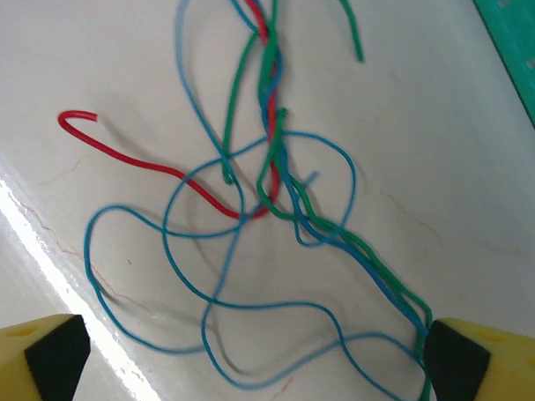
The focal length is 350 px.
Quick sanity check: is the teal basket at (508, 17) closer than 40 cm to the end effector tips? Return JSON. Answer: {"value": true}
